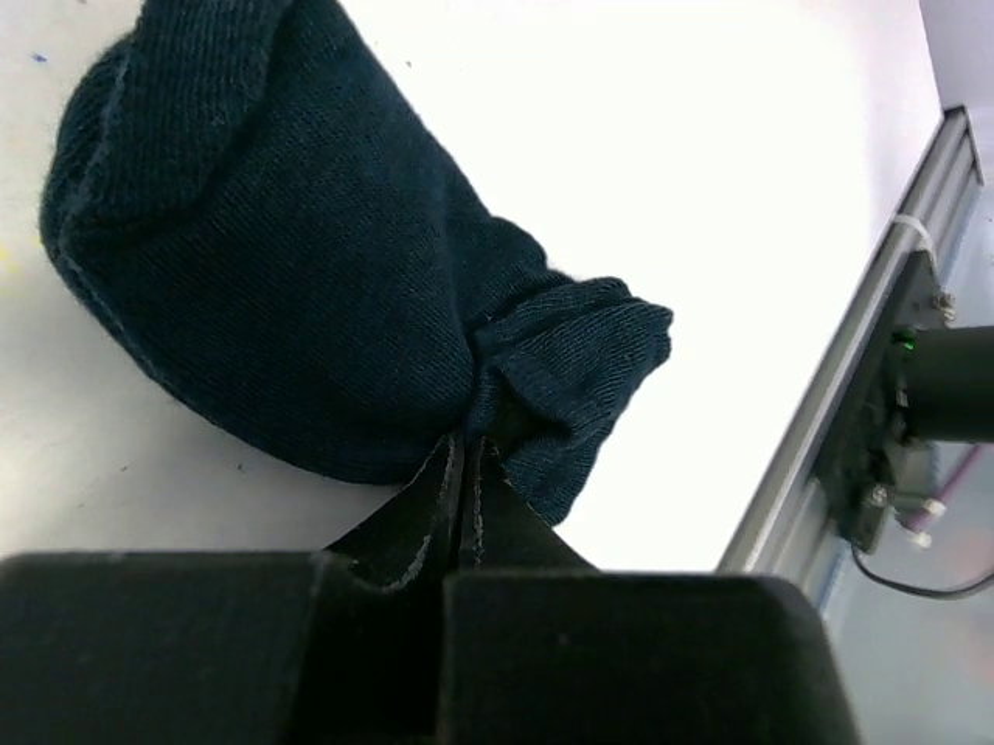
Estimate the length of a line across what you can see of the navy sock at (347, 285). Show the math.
Physical size ≈ 13.4 cm
Edges: (101, 56), (575, 497)
Size in pixels = √((575 − 101)² + (497 − 56)²) = 647 px
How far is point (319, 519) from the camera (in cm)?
13.3
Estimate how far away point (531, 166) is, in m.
0.177
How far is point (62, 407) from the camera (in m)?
0.103
